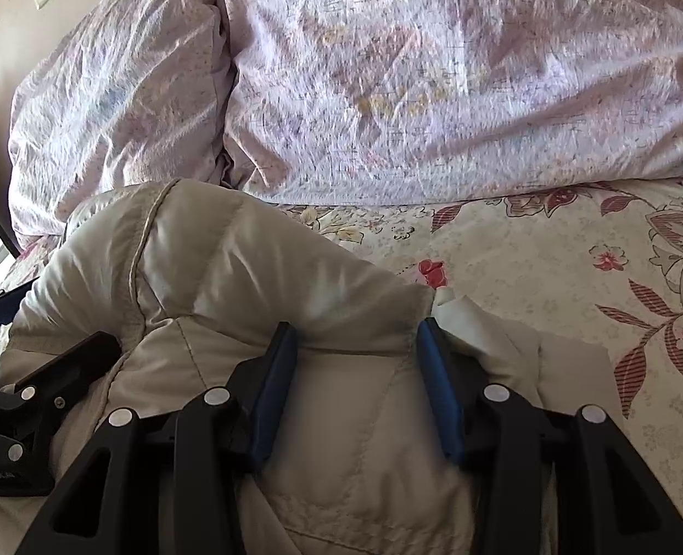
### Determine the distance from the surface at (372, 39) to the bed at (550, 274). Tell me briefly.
Estimated: 20.1 cm.

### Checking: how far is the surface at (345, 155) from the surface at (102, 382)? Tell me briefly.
About 22.4 cm.

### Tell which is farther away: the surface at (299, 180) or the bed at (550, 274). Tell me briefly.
The surface at (299, 180) is further.

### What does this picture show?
It shows black gripper fingers with blue pads at a puffy beige fabric item on a floral-covered bed with pillows.

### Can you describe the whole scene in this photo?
A black gripper with blue-padded fingers is over a puffy beige fabric item, with part of another black gripper or similar device at the left edge. The item lies on a cream floral sheet patterned with red flowers and leaves. Behind it are two pale, lilac-toned patterned pillows.

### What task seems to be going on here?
Handling or folding a puffy beige fabric item

